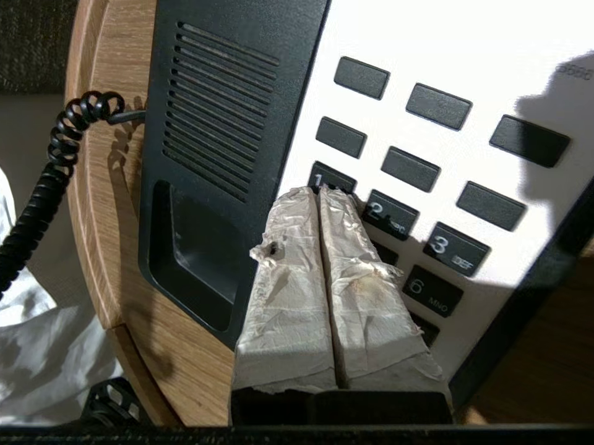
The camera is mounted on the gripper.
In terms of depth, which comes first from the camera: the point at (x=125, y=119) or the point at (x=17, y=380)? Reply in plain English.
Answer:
Measured from the camera, the closer of the point at (x=125, y=119) and the point at (x=17, y=380) is the point at (x=125, y=119).
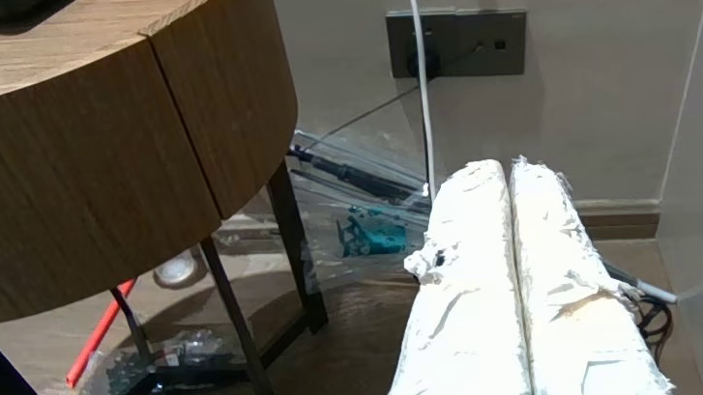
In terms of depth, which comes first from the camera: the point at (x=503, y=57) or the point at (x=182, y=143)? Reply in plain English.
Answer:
Measured from the camera, the closer of the point at (x=503, y=57) and the point at (x=182, y=143) is the point at (x=182, y=143).
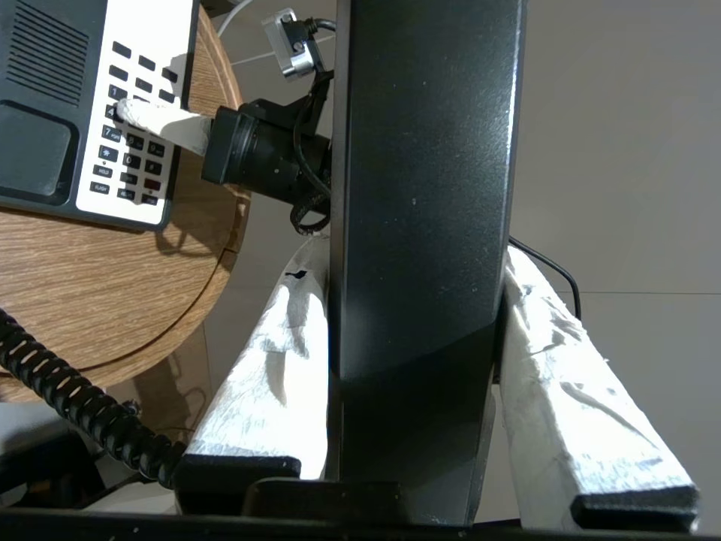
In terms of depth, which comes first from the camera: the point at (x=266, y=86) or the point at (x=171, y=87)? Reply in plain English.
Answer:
Measured from the camera, the closer of the point at (x=266, y=86) and the point at (x=171, y=87) is the point at (x=171, y=87).
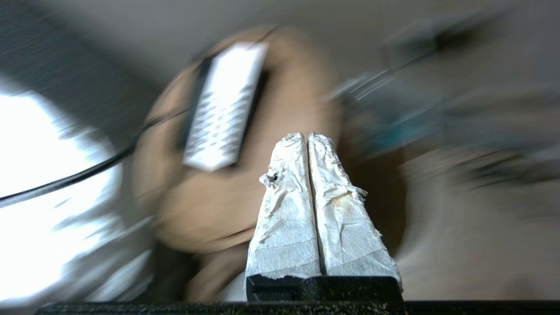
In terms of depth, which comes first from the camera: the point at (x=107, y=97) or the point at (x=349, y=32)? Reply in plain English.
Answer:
Measured from the camera, the closer of the point at (x=107, y=97) and the point at (x=349, y=32) is the point at (x=349, y=32).
